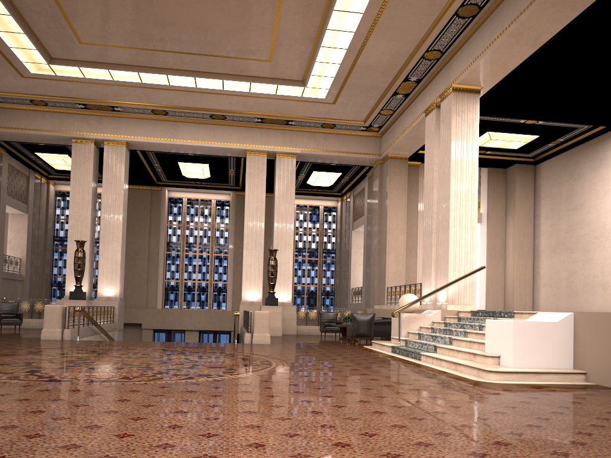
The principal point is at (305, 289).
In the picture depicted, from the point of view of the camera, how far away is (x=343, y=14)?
11427 mm

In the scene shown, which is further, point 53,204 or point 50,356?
point 53,204

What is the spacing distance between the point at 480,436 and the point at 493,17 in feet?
32.7

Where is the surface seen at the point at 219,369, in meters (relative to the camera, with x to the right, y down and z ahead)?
(-1.22, 1.15, 7.52)

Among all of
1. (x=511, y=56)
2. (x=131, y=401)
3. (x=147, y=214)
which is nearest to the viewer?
(x=131, y=401)

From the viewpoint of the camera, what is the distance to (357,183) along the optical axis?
22.7 metres

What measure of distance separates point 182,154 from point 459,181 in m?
11.2

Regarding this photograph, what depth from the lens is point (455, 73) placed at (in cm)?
1259

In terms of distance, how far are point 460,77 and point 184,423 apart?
36.8 ft

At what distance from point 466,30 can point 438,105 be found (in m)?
2.15

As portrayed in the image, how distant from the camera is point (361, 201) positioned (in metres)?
22.3

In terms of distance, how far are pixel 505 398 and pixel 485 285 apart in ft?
47.9

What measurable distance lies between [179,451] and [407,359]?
7089 millimetres

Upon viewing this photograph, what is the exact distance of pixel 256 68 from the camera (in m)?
14.4

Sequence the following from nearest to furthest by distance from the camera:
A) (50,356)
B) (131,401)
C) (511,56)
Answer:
(131,401) < (50,356) < (511,56)

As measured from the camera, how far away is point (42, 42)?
13280 millimetres

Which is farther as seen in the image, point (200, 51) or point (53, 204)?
point (53, 204)

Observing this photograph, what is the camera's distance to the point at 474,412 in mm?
4744

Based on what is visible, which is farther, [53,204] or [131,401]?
[53,204]

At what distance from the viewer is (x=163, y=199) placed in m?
24.5

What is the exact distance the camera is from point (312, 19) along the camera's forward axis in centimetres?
1188

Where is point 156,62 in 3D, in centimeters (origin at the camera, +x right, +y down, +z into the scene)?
(-404, -614, 1421)

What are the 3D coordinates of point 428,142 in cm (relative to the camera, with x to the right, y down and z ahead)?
(328, -393, 1404)
